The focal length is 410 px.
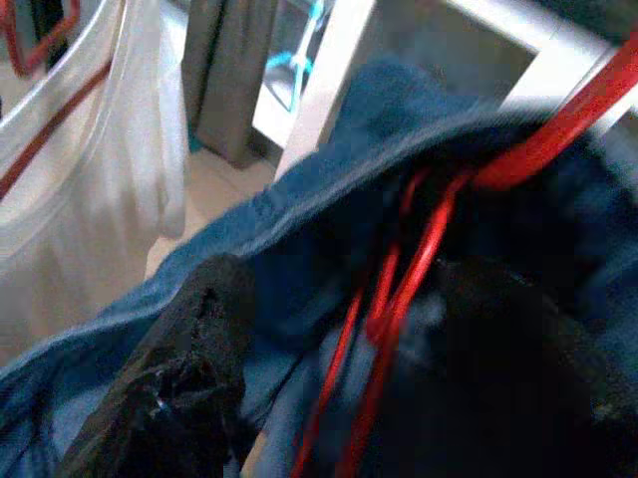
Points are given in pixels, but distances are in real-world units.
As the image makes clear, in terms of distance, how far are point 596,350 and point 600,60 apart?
1.779 feet

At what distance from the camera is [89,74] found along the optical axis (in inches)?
11.21

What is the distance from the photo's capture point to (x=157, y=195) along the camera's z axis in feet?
1.54

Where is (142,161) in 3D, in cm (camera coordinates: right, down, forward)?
(-18.0, -7.2, 40.9)

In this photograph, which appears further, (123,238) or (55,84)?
(123,238)

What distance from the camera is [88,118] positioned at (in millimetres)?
304

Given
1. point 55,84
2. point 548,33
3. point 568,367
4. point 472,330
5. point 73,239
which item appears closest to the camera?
point 568,367

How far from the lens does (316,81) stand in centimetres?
70.0

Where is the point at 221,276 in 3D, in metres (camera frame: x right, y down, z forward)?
(-0.020, 0.009, 0.085)

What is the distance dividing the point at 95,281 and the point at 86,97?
20.2cm

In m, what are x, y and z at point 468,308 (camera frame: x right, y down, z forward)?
(0.033, 0.017, 0.089)

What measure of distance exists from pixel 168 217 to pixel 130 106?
7.62 inches

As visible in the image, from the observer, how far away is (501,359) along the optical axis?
0.08m

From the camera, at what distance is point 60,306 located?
37.2cm

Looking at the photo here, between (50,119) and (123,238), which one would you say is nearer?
(50,119)

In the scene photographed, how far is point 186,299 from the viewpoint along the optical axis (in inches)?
3.00

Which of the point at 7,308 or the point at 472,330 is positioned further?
the point at 7,308

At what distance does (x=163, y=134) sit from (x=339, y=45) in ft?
1.17

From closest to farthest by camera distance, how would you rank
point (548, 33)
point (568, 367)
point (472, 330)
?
1. point (568, 367)
2. point (472, 330)
3. point (548, 33)

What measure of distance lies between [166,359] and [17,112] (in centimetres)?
24.3

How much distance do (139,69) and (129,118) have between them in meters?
0.04

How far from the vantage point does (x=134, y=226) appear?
0.45 meters

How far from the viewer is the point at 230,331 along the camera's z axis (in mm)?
78
